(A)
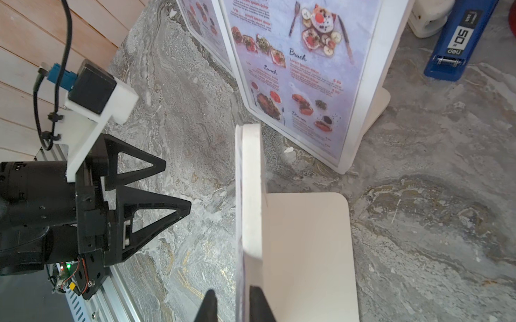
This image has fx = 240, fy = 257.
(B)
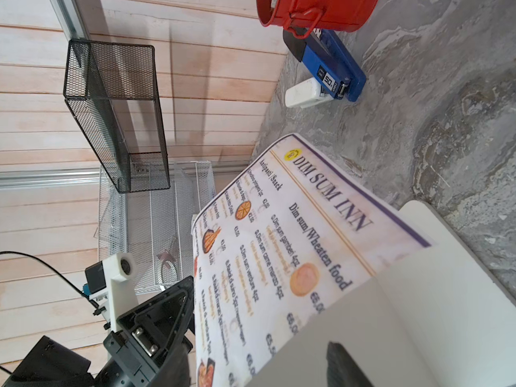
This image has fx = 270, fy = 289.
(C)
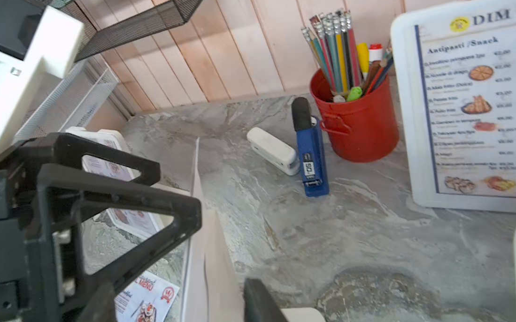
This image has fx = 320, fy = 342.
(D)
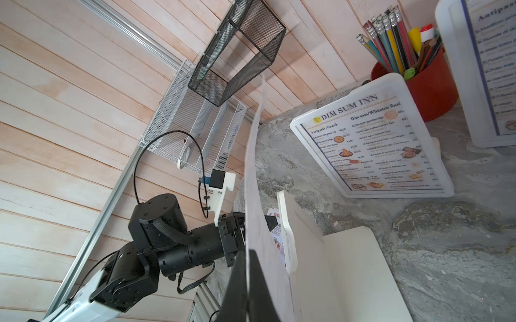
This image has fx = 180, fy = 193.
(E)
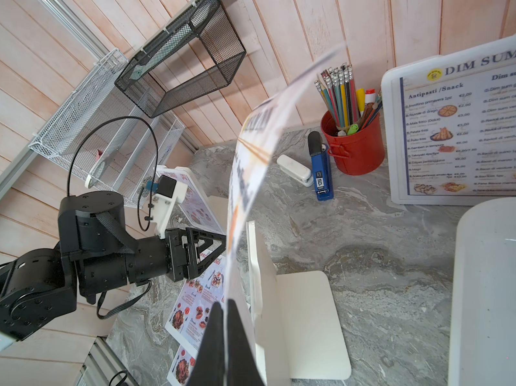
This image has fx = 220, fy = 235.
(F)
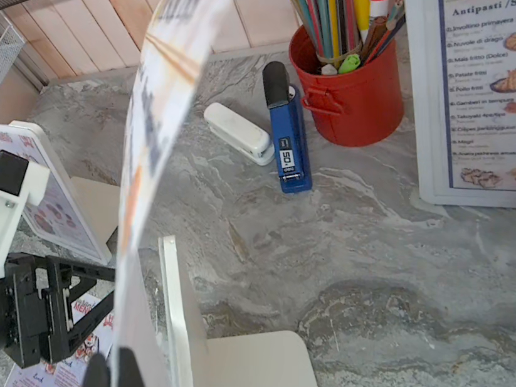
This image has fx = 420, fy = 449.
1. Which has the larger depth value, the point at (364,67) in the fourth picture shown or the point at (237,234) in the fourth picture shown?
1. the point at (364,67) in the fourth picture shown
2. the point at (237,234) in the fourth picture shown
1. the point at (364,67) in the fourth picture shown
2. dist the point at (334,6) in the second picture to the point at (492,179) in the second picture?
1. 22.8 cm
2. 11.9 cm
1. 22.8 cm
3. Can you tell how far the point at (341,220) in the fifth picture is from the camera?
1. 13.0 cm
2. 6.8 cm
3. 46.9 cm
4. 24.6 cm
3. 46.9 cm
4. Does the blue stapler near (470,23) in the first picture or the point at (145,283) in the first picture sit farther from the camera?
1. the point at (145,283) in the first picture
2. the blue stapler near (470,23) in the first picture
1. the point at (145,283) in the first picture
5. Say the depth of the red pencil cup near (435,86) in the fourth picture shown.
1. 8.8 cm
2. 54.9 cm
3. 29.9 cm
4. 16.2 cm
3. 29.9 cm
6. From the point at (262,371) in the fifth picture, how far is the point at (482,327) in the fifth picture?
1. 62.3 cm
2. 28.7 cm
2. 28.7 cm
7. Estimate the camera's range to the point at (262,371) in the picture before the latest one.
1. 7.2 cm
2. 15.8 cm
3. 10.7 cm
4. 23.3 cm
4. 23.3 cm
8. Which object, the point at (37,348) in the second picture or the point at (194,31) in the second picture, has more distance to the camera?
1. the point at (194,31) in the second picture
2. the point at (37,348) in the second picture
1. the point at (194,31) in the second picture
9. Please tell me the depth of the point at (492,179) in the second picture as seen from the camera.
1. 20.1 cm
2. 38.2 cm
1. 20.1 cm
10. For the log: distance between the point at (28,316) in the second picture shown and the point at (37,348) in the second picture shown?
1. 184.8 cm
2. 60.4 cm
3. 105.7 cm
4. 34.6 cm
2. 60.4 cm
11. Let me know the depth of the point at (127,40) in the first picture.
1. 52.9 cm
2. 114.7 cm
1. 52.9 cm
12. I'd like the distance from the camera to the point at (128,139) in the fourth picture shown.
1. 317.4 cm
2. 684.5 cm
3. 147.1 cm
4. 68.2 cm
4. 68.2 cm
